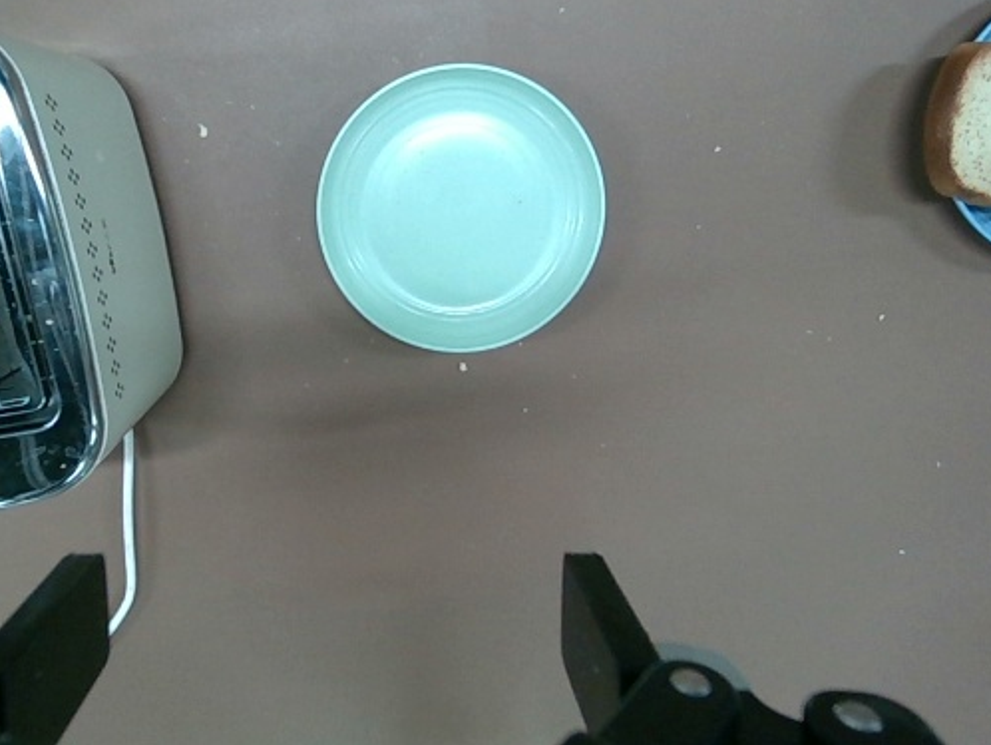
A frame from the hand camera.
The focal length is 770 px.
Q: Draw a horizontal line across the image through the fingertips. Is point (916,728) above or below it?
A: In the image, point (916,728) is below the fingertips.
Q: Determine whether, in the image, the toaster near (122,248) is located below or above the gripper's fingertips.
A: The toaster near (122,248) appears above the gripper's fingertips in the image.
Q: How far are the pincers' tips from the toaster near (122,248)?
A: Distance from the claw tips to the toaster near (122,248) is estimated at 33.4 cm.
